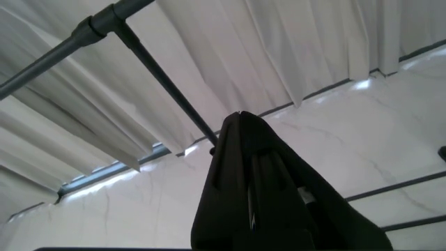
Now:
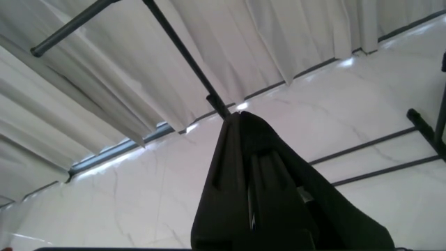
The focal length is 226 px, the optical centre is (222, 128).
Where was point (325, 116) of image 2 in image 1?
[340, 147]
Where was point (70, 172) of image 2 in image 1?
[59, 193]
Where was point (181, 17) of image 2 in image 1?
[179, 35]
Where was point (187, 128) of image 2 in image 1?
[186, 150]
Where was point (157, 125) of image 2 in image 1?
[153, 145]
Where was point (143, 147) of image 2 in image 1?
[137, 169]
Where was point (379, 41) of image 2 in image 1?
[399, 62]
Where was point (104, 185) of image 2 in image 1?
[95, 209]
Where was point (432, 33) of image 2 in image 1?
out of view
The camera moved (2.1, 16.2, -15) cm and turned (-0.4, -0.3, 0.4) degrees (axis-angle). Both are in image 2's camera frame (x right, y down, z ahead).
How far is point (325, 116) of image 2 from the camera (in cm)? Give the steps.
Same point in image 1: (340, 147)
Lens distortion: small
Without the rotation = (340, 147) rotated by (0.4, 0.3, -0.4) degrees = (342, 145)
Disparity in y = 145 - 116 = 29 px
Pixels from centre = 145 - 128 = 17 px
Depth = (focal length × move down - pixels from centre × move ahead) / disparity = (226 × 16.2 - 17 × (-15)) / 29 = (3661.2 - (-255)) / 29 = 3916.2 / 29 = 135.0 cm
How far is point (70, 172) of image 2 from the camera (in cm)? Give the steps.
Same point in image 1: (59, 193)
Lens distortion: small
Without the rotation = (59, 193) rotated by (0.4, 0.3, -0.4) degrees = (62, 192)
Disparity in y = 192 - 172 = 20 px
Pixels from centre = 192 - 128 = 64 px
Depth = (focal length × move down - pixels from centre × move ahead) / disparity = (226 × 16.2 - 64 × (-15)) / 20 = (3661.2 - (-960)) / 20 = 4621.2 / 20 = 231.1 cm
